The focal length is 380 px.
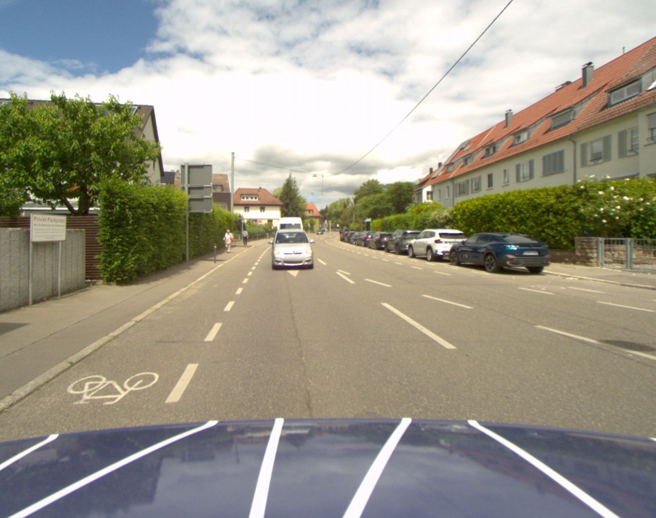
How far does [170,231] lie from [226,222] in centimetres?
1512

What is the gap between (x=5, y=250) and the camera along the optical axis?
6.51m

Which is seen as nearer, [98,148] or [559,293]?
[98,148]

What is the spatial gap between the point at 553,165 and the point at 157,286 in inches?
1145

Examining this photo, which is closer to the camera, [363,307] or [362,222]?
[363,307]

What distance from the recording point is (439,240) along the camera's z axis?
1904 cm

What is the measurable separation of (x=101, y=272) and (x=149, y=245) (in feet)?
7.10

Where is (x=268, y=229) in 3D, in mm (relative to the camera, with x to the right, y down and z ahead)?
(-12462, -6052, 73756)

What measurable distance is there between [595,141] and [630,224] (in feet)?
41.3

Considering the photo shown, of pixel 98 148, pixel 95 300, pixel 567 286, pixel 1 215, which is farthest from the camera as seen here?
pixel 1 215

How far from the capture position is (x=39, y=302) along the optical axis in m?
7.60

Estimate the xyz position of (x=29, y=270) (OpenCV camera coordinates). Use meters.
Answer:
(-6.20, 0.26, 7.05)

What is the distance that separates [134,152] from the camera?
1129 centimetres

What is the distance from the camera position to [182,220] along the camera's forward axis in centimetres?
1542

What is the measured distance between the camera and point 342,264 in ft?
59.8

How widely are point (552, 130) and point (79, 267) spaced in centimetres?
3297

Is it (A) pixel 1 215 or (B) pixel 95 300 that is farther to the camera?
(A) pixel 1 215

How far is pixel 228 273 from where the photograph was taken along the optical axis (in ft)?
47.6

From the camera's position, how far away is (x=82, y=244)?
30.0ft

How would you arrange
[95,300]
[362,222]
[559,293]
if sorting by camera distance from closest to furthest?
[95,300]
[559,293]
[362,222]

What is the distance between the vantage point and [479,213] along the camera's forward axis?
2224cm

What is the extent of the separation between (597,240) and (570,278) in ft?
10.0

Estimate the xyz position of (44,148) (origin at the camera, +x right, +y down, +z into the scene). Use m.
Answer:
(-8.07, -3.12, 9.48)
